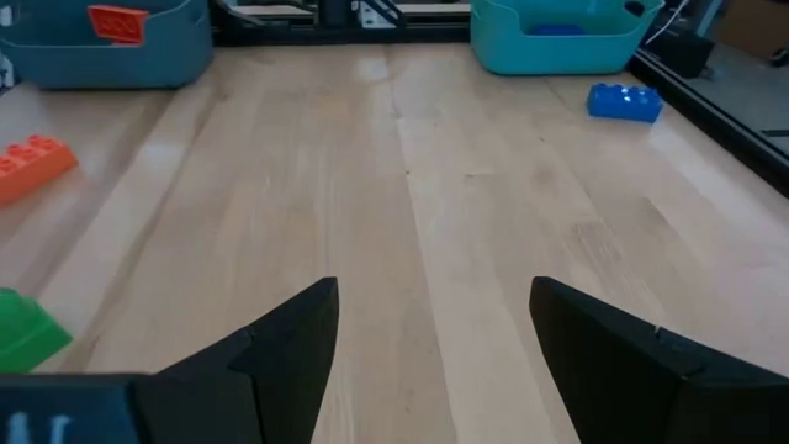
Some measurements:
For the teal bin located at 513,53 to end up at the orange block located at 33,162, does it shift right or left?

left

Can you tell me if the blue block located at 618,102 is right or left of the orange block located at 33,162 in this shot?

right

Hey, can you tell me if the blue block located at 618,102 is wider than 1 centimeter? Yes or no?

yes

